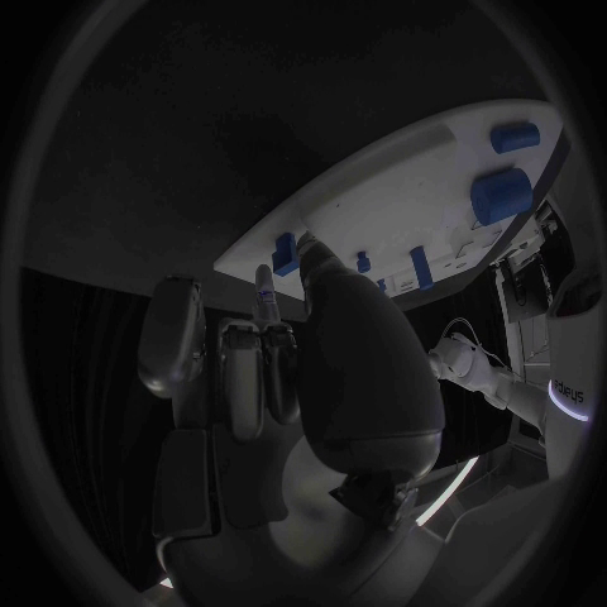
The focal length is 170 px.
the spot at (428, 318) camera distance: 106.2 cm.
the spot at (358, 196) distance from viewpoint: 9.8 cm.
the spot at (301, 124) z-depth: 7.4 cm.
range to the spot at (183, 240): 13.6 cm.
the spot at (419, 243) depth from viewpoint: 15.4 cm.
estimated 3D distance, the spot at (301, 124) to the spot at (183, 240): 13.2 cm.
